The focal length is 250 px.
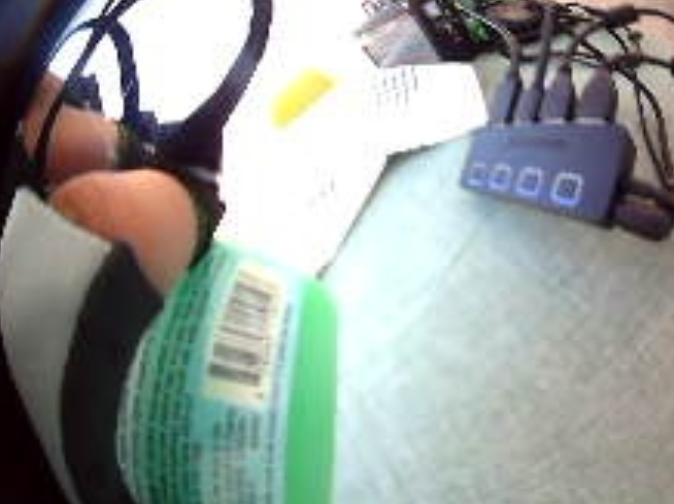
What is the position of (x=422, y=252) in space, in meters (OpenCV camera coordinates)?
(0.053, 0.000, 0.152)

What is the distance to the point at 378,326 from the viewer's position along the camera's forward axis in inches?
6.15

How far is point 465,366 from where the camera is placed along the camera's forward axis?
0.105m

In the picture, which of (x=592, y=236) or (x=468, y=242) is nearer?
(x=592, y=236)

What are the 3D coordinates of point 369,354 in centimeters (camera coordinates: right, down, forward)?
(1.8, 6.5, 15.3)

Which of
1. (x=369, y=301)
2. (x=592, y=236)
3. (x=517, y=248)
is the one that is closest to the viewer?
(x=592, y=236)

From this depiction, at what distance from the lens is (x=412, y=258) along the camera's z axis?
0.157 metres

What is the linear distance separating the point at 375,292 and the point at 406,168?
0.343 feet

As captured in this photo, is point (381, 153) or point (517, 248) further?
point (381, 153)

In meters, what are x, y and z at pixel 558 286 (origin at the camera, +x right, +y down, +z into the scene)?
(0.097, 0.017, 0.083)

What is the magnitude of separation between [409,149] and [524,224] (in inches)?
5.05

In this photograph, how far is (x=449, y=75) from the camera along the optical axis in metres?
0.181

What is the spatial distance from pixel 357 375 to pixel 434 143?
0.184 metres

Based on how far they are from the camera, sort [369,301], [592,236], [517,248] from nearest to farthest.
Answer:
[592,236] → [517,248] → [369,301]

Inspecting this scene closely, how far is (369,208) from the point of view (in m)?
0.211

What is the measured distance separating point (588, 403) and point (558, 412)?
1.4cm

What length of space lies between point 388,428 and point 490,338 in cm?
7.8

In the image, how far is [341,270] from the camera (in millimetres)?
206

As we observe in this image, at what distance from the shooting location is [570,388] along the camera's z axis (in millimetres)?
63

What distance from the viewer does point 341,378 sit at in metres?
0.162

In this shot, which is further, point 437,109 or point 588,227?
point 437,109

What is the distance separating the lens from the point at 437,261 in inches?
5.54

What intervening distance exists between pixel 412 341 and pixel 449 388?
3.5 centimetres
